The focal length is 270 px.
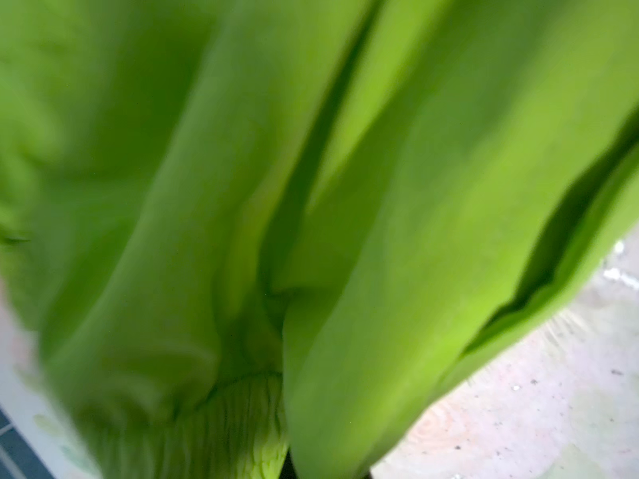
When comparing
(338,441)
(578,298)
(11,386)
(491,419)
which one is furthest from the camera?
(11,386)

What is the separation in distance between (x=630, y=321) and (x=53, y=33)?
0.286m

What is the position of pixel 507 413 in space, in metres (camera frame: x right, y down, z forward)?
(0.102, 0.088, 0.138)

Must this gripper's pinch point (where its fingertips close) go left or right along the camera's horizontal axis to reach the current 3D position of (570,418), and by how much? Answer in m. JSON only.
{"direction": "right", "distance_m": 0.128}

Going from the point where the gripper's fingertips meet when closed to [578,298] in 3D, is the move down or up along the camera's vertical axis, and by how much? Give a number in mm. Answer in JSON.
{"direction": "up", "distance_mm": 32}

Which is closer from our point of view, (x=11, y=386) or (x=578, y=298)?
(x=578, y=298)

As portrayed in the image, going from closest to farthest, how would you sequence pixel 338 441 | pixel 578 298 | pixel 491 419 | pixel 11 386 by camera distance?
pixel 338 441 < pixel 578 298 < pixel 491 419 < pixel 11 386

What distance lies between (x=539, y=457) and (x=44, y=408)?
42.6cm

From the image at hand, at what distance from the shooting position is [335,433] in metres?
0.085

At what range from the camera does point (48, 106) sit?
137 mm

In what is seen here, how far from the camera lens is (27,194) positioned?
0.485 ft

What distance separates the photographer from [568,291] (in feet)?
0.368

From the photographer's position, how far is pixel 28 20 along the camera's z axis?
13.2cm

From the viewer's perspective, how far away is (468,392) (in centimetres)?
14.1

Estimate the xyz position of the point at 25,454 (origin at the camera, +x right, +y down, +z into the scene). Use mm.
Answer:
(-346, 235, 302)

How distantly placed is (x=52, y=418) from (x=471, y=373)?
392 mm

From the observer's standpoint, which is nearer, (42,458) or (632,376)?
(632,376)

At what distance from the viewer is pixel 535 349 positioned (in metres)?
0.128

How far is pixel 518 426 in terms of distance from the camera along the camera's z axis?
138 millimetres

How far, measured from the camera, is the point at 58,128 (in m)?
0.136

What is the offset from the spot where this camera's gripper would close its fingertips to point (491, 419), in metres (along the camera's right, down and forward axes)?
(0.095, 0.036, 0.051)

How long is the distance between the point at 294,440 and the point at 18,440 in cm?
43.3

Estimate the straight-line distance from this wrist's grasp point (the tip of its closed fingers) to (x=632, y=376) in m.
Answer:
0.148

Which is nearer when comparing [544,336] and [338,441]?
[338,441]

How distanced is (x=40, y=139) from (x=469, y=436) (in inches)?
10.77

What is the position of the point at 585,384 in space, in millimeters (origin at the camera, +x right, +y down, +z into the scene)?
(130, 66, 125)

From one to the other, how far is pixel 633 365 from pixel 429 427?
100mm
